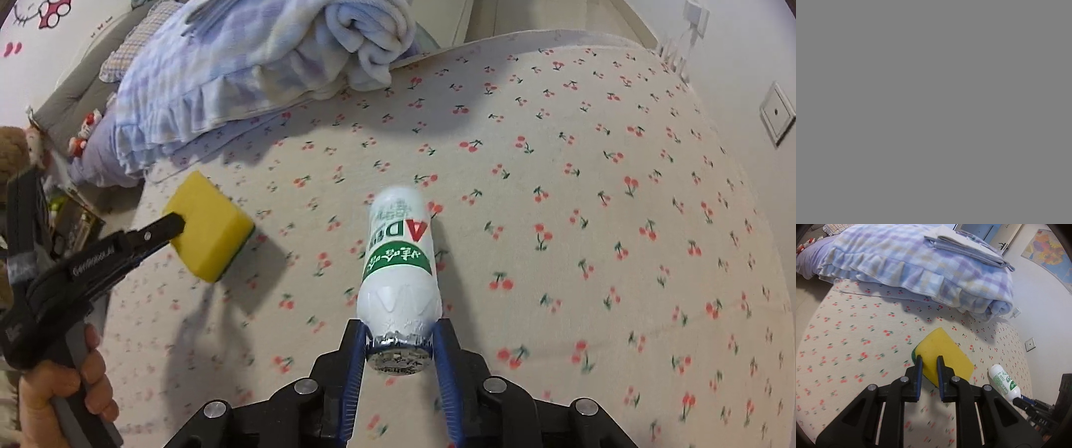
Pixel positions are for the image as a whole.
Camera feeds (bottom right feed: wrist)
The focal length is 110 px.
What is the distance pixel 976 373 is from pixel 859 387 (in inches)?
9.15

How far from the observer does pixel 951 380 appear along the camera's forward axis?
74 mm

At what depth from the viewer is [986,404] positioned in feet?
0.157

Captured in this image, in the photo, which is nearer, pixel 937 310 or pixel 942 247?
pixel 942 247

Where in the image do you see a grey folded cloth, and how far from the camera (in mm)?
(968, 250), 174 mm

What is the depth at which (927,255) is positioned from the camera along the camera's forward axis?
0.183m

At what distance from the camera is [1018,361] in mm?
305

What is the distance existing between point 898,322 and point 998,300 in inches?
9.16

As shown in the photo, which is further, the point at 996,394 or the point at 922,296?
the point at 922,296

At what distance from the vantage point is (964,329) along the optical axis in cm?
27.2

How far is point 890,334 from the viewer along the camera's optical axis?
0.625 feet

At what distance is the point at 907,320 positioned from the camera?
0.729 feet

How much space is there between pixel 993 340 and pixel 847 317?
40.3 centimetres

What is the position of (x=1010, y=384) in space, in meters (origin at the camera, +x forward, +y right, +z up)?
(0.167, 0.183, -0.118)

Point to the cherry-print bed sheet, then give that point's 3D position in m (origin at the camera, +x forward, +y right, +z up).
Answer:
(847, 336), at (0.153, -0.151, -0.007)

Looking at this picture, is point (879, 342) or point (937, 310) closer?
point (879, 342)

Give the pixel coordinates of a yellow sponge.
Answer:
(943, 351)

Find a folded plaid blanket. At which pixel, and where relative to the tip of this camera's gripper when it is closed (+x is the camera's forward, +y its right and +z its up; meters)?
(917, 263), offset (0.055, -0.026, 0.177)

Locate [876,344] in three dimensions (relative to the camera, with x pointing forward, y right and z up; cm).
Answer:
(17.1, -9.4, -2.0)

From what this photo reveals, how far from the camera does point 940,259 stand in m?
0.186

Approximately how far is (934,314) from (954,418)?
0.236 m
